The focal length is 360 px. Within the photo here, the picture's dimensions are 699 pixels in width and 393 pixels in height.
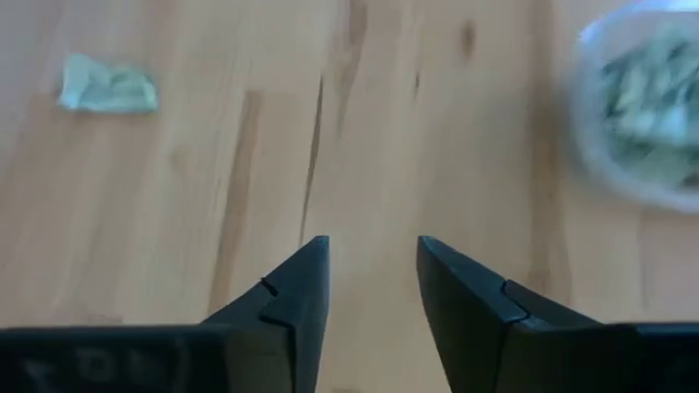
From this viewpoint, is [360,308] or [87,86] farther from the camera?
[87,86]

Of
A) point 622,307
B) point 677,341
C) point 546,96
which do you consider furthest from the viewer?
point 546,96

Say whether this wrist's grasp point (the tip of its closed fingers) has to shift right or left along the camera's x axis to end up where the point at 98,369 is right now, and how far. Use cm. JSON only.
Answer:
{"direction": "left", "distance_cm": 3.5}

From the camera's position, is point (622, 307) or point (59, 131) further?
point (59, 131)

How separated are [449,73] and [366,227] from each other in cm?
10.1

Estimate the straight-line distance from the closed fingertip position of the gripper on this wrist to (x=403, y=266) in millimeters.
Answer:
80

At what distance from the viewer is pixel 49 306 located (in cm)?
19.1

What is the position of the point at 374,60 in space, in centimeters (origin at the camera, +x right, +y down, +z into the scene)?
(1.6, -7.9, 20.9)

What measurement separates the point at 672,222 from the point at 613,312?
57 mm

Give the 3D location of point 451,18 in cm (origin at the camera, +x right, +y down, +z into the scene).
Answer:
(6.2, -10.6, 21.1)

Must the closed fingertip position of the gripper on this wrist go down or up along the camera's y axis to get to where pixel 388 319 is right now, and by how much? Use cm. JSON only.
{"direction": "down", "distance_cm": 4.4}

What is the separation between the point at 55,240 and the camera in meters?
0.198

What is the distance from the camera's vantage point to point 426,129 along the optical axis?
0.652 feet

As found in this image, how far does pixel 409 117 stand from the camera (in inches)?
7.90

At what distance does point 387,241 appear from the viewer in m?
0.188

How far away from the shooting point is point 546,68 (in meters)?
0.202

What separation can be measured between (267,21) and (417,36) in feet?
0.303

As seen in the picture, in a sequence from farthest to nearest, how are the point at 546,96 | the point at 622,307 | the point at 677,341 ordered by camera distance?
the point at 546,96 > the point at 622,307 > the point at 677,341

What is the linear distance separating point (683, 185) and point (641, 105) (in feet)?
0.130

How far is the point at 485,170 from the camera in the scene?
0.192 meters

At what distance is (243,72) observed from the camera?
0.695ft

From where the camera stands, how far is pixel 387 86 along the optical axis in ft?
0.673

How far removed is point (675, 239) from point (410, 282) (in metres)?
0.137

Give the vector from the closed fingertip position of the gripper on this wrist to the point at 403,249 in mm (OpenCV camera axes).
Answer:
(19, 10, 78)

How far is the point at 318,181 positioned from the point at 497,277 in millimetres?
133

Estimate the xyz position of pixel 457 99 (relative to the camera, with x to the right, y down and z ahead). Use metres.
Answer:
(0.062, -0.054, 0.201)
